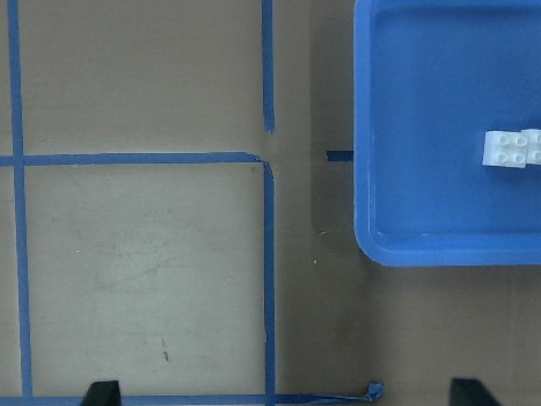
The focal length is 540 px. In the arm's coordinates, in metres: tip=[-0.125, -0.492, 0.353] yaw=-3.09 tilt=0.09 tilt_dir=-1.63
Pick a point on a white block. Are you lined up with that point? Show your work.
White block: at (504, 150)
Going straight down, the gripper lands at: (259, 242)
Gap right in the image: about 0.227 m
Gap up in the image: about 0.081 m
Image right, in the arm's axes = (cos(yaw), sin(yaw)) = (cos(-3.09), sin(-3.09)) = (-0.999, -0.052)
Image up, in the arm's axes = (-sin(yaw), cos(yaw)) = (0.052, -0.999)
Move = gap right * image right + gap up * image up = 0.227 * (-0.999, -0.052) + 0.081 * (0.052, -0.999) = (-0.223, -0.093) m
New position = tip + move = (-0.125, -0.492) + (-0.223, -0.093) = (-0.348, -0.585) m
Length of the move = sqrt((-0.223)^2 + (-0.093)^2) = 0.242 m
Lined up (within 0.02 m)? 0.242 >= 0.02, so no
